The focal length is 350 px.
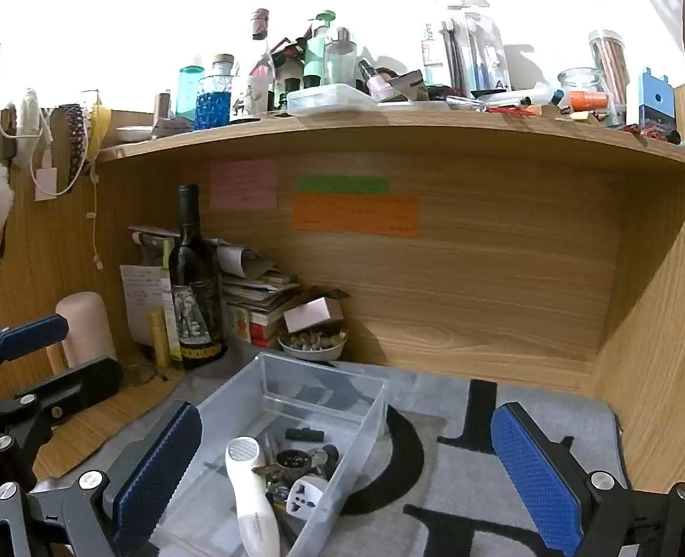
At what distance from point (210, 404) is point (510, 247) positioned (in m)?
0.445

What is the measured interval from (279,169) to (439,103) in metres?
0.351

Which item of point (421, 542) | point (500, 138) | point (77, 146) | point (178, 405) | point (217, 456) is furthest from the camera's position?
point (77, 146)

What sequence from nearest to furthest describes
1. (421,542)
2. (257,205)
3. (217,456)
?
(421,542) < (217,456) < (257,205)

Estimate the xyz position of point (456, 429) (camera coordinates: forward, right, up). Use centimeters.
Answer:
(38.0, 14.1, -18.2)

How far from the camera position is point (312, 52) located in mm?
419

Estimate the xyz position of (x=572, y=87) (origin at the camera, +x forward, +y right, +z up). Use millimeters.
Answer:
(298, 268, 233)

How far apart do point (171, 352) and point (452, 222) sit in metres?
0.490

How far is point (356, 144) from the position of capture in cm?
42.2

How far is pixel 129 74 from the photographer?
0.529 m

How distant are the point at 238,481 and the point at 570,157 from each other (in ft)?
1.627

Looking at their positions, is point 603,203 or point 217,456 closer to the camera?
point 217,456

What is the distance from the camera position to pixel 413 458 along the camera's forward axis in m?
0.337

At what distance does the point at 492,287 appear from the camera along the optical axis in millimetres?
491

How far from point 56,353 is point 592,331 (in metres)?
0.790

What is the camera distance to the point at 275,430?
37.9cm

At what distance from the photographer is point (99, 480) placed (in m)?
0.058

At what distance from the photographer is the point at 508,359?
50.3cm

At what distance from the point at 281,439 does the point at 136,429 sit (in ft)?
0.626

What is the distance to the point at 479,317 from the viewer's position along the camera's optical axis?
0.508 metres

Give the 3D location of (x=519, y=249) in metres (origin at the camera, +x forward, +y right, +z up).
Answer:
(0.464, 0.259, 0.047)

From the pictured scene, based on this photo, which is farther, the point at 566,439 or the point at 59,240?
the point at 59,240

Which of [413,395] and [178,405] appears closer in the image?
[178,405]
